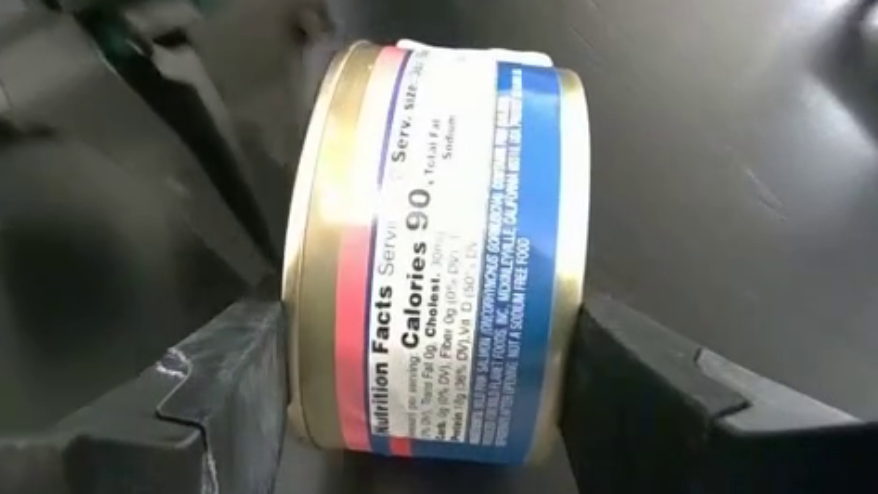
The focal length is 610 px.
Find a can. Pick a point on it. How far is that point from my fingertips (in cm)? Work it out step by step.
Where the fingertips would meet: at (428, 304), depth ≈ 10.9 cm
Can: at (437, 231), depth ≈ 9.0 cm
Ahead = object depth − fingertip depth = 9.0 − 10.9 = -1.9 cm
Right of the fingertips ≈ 0.0 cm
Down from the fingertips ≈ -1.4 cm
Distance = √(ahead² + right² + down²) = √((-1.9)² + 0.0² + (-1.4)²) = 2.4 cm
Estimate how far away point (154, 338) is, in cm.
16.3
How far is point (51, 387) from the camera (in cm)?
15.7
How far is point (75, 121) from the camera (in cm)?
12.2
